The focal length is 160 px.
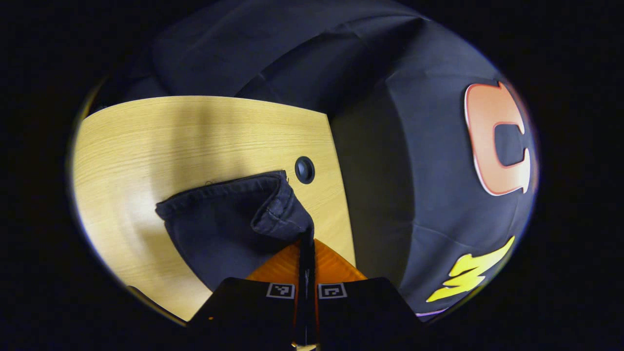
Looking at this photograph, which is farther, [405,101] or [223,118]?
[405,101]

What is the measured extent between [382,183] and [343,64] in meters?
0.353

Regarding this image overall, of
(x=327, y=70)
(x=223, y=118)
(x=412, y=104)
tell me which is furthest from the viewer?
(x=327, y=70)

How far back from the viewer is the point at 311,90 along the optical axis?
1.237 feet

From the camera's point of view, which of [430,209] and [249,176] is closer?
[249,176]

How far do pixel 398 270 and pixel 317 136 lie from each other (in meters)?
0.503

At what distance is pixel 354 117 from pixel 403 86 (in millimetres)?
151

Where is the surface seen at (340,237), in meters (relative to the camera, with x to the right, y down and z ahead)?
(0.078, 0.176, 0.382)

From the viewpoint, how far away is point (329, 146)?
0.373 meters

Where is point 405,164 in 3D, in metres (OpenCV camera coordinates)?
(0.199, -0.034, 0.284)

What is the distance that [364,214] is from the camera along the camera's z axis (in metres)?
0.391

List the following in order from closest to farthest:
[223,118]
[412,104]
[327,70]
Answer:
[223,118] < [412,104] < [327,70]

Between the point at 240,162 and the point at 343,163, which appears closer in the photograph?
the point at 240,162

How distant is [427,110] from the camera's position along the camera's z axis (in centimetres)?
22.0

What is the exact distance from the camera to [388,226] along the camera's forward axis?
1.140 ft

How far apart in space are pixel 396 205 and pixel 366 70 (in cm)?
37.1

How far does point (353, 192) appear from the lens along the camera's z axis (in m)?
0.397

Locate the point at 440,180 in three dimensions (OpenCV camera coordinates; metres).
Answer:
(0.273, 0.003, 0.244)

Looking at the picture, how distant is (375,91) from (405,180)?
0.233m

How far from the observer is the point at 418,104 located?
22.7cm

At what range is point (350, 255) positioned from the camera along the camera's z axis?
1.396ft

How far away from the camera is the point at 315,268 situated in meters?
0.086

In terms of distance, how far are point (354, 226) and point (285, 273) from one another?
38.6cm
